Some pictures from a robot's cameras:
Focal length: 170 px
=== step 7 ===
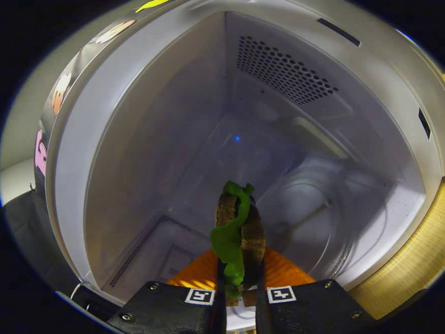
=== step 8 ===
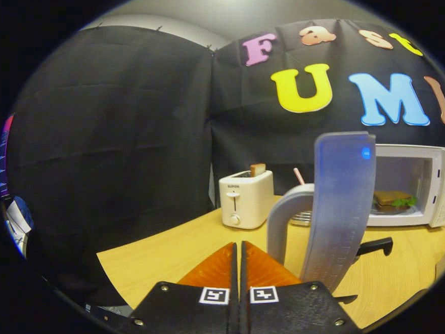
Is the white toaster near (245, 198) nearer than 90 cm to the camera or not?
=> Yes
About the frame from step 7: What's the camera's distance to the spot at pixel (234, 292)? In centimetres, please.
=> The spot at pixel (234, 292) sits about 8.0 cm away.
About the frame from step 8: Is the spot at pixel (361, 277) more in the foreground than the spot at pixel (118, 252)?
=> Yes
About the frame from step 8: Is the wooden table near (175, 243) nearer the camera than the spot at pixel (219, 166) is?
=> Yes
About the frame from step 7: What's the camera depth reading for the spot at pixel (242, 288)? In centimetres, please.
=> About 8.2 cm from the camera.
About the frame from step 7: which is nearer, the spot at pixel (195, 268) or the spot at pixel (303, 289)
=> I'd say the spot at pixel (303, 289).
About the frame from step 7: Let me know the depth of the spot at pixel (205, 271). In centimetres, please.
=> Estimated at 8.7 cm.
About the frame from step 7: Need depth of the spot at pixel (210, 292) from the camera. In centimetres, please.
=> Around 6.1 cm.
